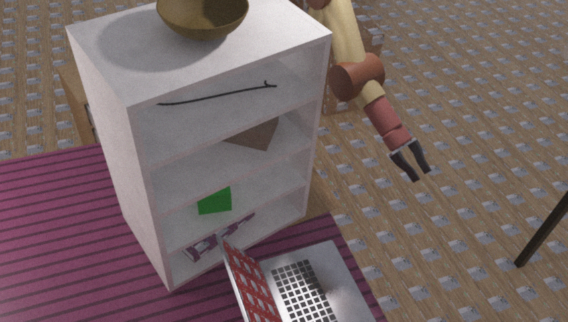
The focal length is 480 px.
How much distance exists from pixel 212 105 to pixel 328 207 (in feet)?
1.922

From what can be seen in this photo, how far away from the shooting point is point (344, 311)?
1.232 metres

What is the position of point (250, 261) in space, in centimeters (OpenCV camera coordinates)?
(-8.9, 26.4, 125.3)

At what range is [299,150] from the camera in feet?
3.945

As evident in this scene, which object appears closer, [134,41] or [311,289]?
[134,41]

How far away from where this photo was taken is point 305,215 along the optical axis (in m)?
1.449

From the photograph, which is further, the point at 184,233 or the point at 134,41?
the point at 184,233

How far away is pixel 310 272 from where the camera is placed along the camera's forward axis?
51.40 inches

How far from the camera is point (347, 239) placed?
2526mm

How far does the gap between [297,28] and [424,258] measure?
1806 millimetres

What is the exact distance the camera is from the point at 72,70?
2.212 meters

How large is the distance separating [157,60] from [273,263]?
669 millimetres

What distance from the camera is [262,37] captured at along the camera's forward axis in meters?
0.969

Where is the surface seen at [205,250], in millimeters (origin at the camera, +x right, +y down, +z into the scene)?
(-216, 245, 1306)

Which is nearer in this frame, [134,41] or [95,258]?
[134,41]

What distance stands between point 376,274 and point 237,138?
1.484 m

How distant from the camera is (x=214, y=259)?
1.309 meters
